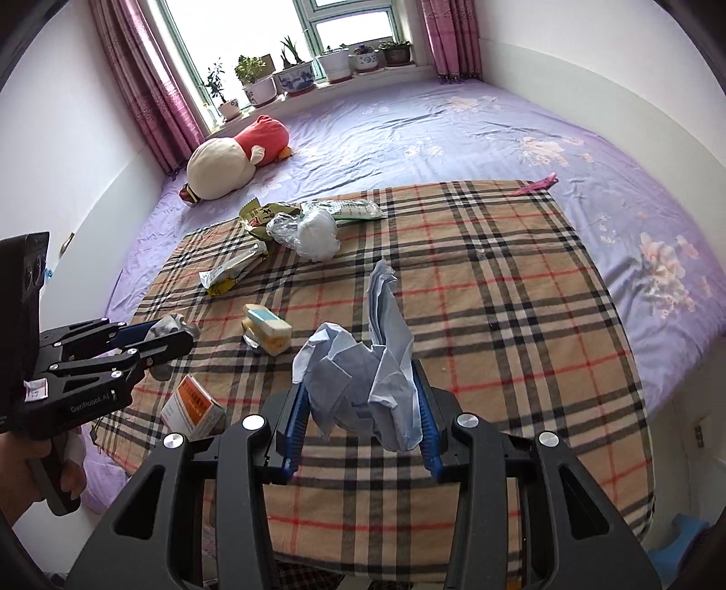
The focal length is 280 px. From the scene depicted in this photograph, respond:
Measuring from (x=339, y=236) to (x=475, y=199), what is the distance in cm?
16.2

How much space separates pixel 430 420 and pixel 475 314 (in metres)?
0.131

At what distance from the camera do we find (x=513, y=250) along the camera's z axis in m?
0.225

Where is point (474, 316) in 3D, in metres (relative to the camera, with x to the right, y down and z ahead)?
(0.083, 0.013, 0.195)

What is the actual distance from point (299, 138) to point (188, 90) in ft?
2.932

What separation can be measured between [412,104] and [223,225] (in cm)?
128.3

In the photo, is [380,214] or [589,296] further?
[380,214]

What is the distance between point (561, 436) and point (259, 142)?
1.249 m

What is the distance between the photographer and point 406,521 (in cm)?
12.0

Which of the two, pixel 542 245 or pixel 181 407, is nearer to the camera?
pixel 181 407

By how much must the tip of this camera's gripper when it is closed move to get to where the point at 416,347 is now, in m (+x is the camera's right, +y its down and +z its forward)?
(0.037, -0.002, 0.063)

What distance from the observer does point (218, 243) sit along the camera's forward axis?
14.34 inches

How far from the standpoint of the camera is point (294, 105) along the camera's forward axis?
4.479 ft

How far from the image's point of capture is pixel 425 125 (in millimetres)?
1000

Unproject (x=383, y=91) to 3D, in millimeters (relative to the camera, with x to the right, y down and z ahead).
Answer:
(127, -1238, 1337)

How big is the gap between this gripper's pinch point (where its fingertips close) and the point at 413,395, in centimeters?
3.6

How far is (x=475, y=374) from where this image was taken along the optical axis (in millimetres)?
168

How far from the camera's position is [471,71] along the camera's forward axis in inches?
48.19

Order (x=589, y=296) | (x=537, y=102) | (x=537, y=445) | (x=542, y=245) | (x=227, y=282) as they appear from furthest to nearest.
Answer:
(x=537, y=102) > (x=227, y=282) > (x=542, y=245) > (x=589, y=296) > (x=537, y=445)

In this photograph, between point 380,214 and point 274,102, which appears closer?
point 380,214

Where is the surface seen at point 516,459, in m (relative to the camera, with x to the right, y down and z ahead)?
(0.045, 0.047, 0.063)

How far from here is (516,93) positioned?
1.055 metres

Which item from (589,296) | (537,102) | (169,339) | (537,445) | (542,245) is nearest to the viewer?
(537,445)

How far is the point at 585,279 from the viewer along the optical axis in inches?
7.29

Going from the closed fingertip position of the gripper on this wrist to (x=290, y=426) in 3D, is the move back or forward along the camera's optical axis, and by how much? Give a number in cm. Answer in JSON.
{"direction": "back", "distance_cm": 4.9}

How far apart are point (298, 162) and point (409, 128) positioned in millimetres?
489

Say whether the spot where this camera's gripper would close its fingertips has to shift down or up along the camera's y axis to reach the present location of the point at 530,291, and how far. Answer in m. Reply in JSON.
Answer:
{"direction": "up", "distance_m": 0.043}
